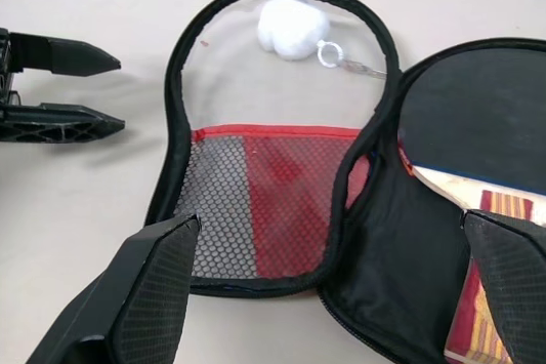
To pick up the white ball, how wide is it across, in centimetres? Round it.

The white ball is roughly 6cm across.

